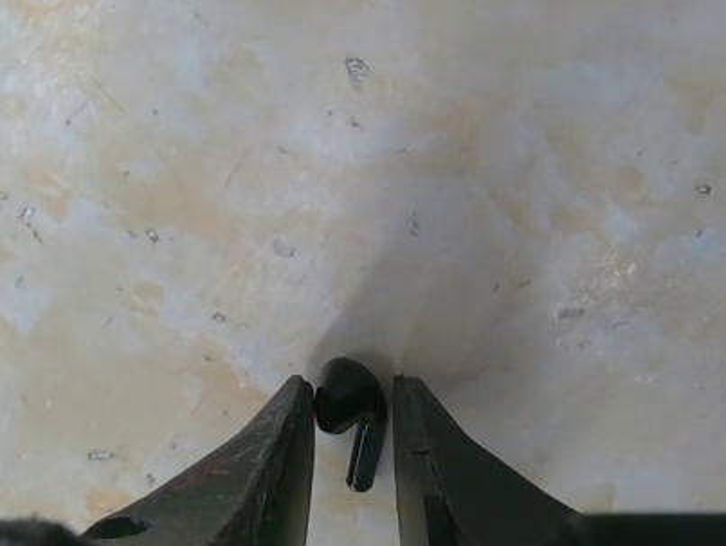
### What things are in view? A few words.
Black earbud, gripper jaws, mottled beige surface

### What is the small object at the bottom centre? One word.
Earbud

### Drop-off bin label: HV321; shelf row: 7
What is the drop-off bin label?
The drop-off bin label is HV321.

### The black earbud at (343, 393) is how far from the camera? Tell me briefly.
In camera coordinates, the black earbud at (343, 393) has a depth of 14.8 centimetres.

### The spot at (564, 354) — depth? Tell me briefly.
The range from the camera to the spot at (564, 354) is 14.3 centimetres.

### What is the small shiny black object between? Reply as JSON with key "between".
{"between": "two gripper jaws"}

